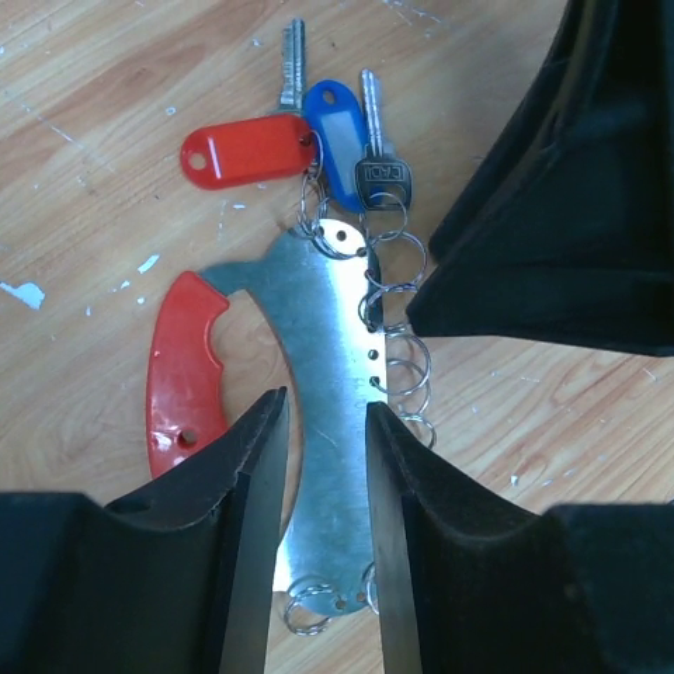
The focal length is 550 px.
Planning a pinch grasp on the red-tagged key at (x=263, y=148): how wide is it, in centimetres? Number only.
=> 2.1
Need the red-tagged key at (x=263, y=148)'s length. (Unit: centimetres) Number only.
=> 4.7
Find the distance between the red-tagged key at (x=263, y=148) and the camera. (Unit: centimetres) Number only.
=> 19.7
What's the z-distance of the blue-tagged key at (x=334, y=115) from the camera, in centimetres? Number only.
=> 19.9
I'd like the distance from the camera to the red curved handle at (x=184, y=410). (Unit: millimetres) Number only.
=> 196
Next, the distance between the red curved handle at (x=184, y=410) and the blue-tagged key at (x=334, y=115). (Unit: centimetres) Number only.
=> 12.0
